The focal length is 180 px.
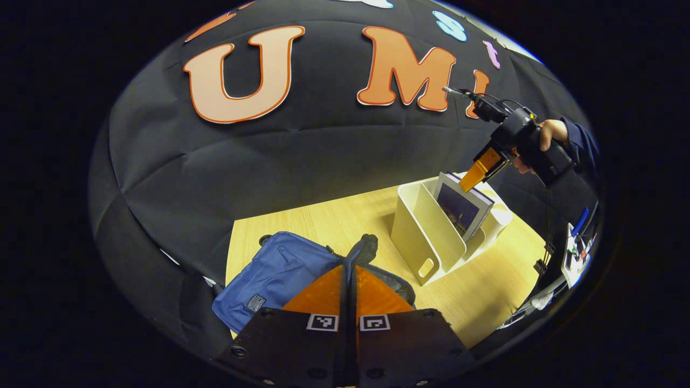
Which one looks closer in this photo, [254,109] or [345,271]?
[345,271]

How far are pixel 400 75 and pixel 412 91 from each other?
2.97 inches

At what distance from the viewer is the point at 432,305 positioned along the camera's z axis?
0.993 ft

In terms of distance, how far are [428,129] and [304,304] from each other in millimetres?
680

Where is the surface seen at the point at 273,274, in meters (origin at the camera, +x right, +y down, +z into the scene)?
(-0.156, 0.187, 0.325)

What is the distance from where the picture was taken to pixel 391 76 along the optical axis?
342 mm

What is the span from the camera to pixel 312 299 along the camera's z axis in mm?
85

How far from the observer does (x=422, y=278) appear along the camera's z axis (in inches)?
13.73

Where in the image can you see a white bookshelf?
(425, 231)

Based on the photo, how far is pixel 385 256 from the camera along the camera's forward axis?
18.36 inches

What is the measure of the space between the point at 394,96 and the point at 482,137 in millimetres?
657

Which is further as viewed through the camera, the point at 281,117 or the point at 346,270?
the point at 281,117

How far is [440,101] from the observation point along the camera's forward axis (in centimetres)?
43.7

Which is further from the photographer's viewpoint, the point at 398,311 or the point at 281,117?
the point at 281,117

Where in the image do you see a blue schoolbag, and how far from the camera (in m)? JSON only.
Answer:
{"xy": [269, 275], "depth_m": 0.321}

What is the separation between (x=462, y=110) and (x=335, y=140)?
0.551 meters

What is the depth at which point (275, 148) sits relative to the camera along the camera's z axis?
1.481 ft

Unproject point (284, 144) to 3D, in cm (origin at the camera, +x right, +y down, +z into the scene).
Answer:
(-17.0, -17.8, 45.2)

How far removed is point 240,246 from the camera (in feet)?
1.675
